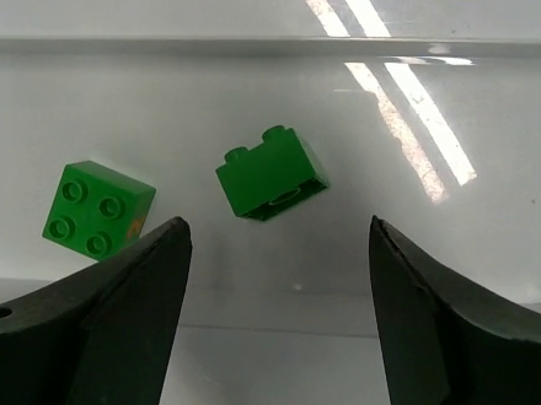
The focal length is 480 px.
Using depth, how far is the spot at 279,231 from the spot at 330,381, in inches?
2.8 inches
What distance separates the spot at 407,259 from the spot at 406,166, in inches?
3.6 inches
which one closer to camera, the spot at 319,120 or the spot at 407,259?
the spot at 407,259
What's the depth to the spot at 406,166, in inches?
7.5 inches
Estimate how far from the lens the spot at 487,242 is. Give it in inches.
7.5 inches
